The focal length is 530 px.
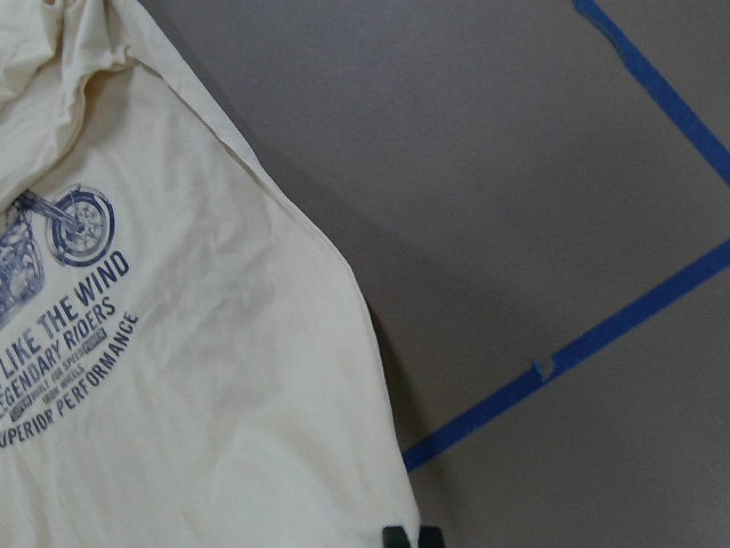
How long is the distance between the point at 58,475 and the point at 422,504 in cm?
22.5

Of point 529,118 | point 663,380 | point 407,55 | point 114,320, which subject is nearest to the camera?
point 663,380

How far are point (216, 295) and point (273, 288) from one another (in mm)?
36

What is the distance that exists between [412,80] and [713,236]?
0.172 meters

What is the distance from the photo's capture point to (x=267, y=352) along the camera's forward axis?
291 millimetres

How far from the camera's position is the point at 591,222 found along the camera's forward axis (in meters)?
0.264

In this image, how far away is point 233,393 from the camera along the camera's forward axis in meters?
0.295

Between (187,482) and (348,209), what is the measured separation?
179 millimetres

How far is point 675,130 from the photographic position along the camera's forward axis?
25.9cm

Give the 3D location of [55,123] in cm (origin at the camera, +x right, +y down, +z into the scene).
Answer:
(-20.4, -9.7, 34.5)

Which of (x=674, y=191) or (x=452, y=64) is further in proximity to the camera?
(x=452, y=64)

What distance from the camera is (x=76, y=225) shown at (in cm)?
33.6

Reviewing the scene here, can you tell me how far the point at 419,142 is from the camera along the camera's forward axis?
0.292m

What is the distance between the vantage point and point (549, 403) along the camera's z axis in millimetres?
261

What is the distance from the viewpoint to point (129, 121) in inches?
13.27

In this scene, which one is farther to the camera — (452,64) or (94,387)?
(94,387)

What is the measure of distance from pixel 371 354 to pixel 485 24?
190 millimetres

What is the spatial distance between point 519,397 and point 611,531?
7.3 centimetres

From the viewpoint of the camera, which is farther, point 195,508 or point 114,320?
point 114,320

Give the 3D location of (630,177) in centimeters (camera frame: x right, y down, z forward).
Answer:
(13.1, -4.7, 26.2)

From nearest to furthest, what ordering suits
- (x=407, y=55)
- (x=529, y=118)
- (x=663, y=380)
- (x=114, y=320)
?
(x=663, y=380), (x=529, y=118), (x=407, y=55), (x=114, y=320)

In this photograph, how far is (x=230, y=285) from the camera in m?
0.302

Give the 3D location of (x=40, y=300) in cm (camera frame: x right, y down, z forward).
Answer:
(-21.0, 1.8, 34.0)
